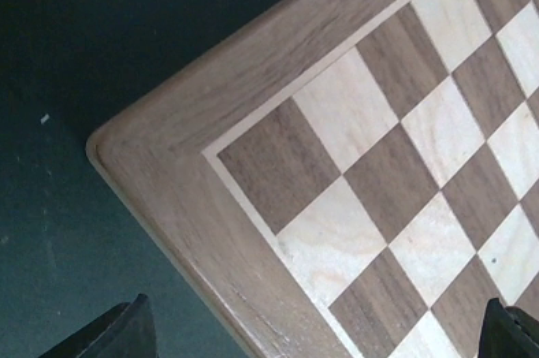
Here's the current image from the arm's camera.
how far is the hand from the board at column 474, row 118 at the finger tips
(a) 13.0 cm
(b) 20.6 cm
(a)
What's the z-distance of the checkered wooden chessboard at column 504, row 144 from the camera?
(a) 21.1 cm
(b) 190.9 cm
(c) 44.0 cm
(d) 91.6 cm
(a)
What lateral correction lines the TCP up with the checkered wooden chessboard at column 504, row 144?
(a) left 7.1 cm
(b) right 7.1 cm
(b)
